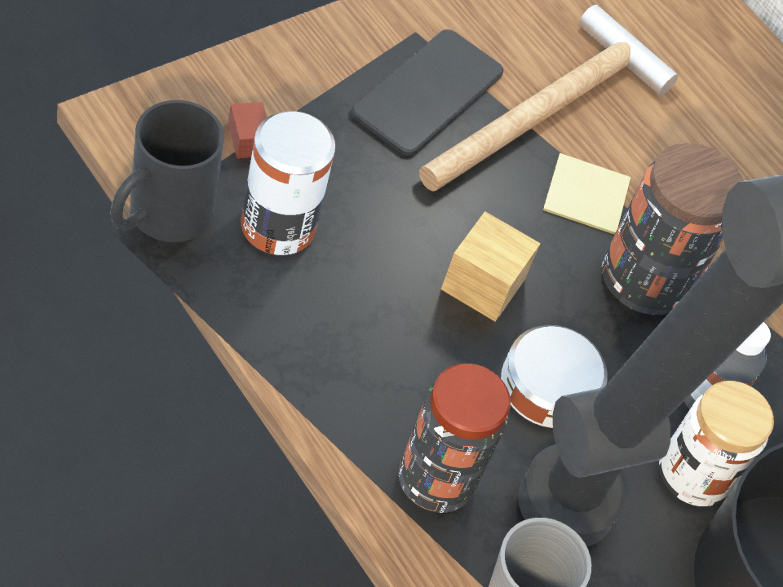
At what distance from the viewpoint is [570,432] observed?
119.8 centimetres

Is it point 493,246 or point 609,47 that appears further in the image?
point 609,47

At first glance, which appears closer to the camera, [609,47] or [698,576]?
[698,576]

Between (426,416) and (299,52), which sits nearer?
(426,416)

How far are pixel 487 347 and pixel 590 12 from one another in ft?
1.330

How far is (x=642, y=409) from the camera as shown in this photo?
112.0 cm

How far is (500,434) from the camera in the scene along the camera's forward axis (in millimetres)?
1204

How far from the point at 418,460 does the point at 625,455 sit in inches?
6.29

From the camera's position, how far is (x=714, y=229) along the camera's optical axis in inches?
52.47

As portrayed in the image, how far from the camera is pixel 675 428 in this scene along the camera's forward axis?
1374mm

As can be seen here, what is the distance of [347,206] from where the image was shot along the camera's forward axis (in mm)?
1444

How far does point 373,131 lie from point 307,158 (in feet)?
0.643

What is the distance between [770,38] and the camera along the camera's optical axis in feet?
5.455

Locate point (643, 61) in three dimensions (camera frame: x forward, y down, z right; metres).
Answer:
(1.578, -0.226, 0.245)

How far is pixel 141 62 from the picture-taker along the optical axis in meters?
2.583

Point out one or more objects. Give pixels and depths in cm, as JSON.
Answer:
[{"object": "jar", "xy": [716, 443], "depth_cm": 125.7}]

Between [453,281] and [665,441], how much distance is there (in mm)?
277

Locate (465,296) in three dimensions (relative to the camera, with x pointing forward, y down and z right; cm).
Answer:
(140.0, 0.2, 6.4)
